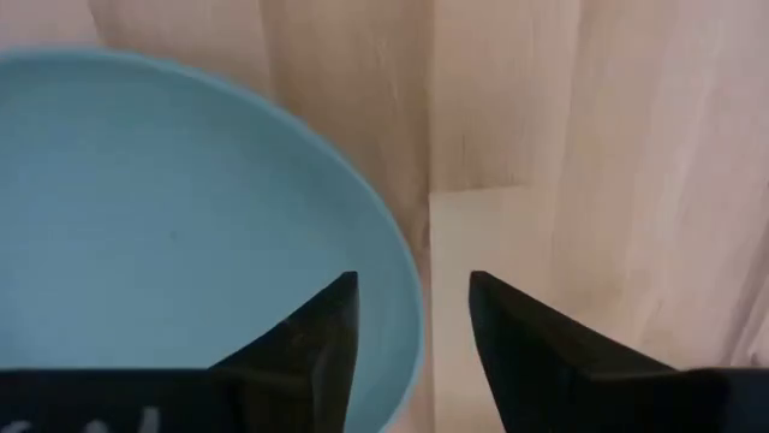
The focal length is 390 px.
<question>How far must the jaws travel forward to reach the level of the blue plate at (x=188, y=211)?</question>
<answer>0.8 inches from the fingertips.</answer>
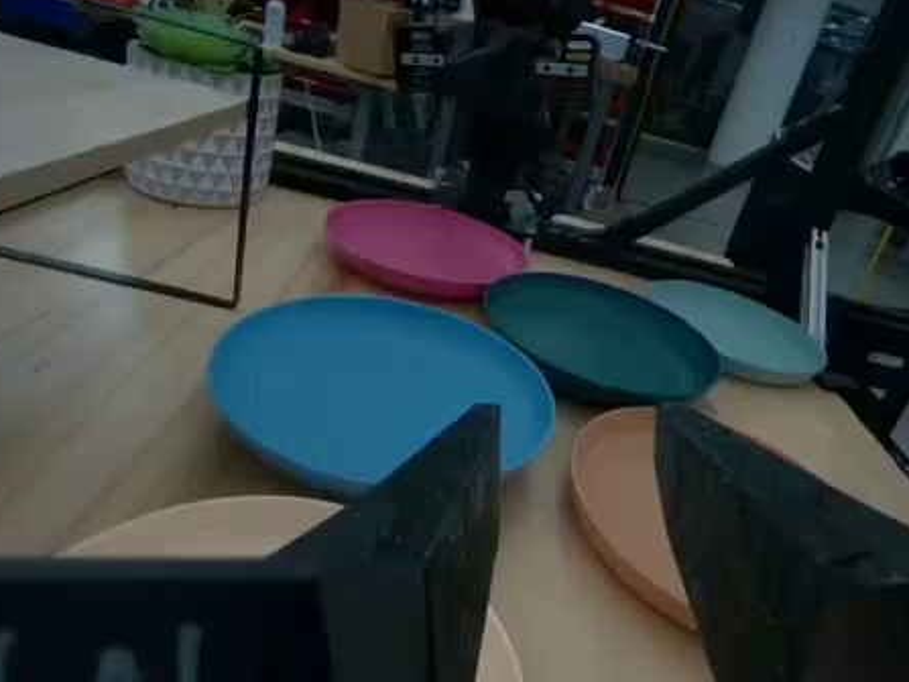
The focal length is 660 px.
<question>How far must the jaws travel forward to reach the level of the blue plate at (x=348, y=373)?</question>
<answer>11.0 inches from the fingertips.</answer>
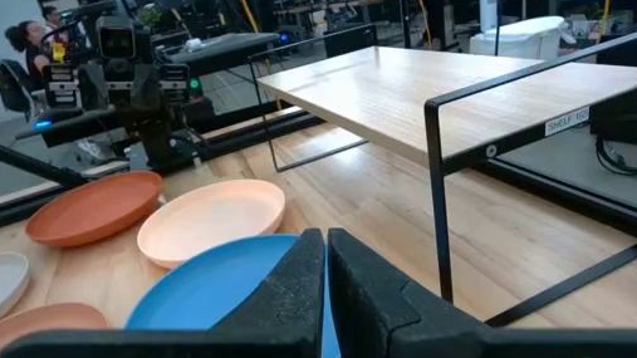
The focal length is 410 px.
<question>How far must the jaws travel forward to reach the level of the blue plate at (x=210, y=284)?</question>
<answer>9.3 inches from the fingertips.</answer>
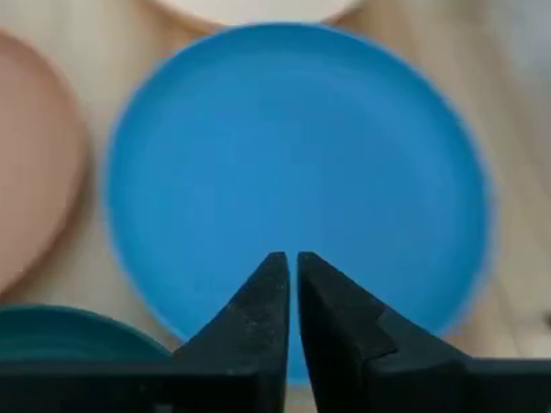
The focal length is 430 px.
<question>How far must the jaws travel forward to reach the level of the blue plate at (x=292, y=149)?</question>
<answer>5.9 inches from the fingertips.</answer>
